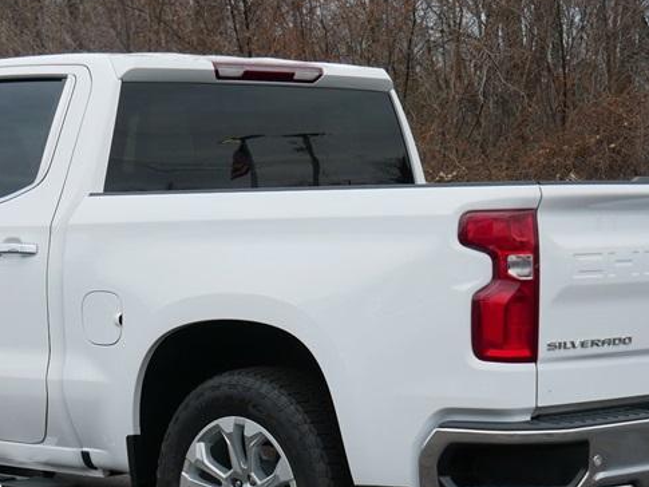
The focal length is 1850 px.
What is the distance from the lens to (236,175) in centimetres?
710

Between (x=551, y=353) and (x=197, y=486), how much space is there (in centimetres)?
138

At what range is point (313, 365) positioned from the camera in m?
6.17

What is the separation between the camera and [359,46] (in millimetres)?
24497

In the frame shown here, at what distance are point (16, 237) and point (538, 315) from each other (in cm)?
222

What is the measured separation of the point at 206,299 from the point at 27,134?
1369 mm

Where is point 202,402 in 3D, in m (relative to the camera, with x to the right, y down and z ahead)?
(-0.41, 0.53, 6.19)

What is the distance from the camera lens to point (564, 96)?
2314 centimetres

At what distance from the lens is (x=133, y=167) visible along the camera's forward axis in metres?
6.89

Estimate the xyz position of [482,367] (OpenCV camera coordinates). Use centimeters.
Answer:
(47, 37, 552)

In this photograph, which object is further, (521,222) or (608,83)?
(608,83)

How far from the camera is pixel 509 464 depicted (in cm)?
556

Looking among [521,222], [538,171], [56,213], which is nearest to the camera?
[521,222]

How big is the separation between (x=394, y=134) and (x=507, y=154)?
50.6ft

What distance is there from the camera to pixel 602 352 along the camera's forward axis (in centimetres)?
566

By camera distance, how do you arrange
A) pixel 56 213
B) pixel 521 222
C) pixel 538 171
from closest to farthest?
pixel 521 222, pixel 56 213, pixel 538 171

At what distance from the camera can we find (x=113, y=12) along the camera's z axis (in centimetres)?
2615

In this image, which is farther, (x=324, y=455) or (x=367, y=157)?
(x=367, y=157)

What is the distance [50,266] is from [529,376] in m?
2.02

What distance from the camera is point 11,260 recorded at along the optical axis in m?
6.84

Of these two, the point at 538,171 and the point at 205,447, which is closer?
the point at 205,447

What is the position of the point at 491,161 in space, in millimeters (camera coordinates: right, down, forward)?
(2062, -1013, 23145)

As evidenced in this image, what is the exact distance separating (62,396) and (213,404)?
29.7 inches
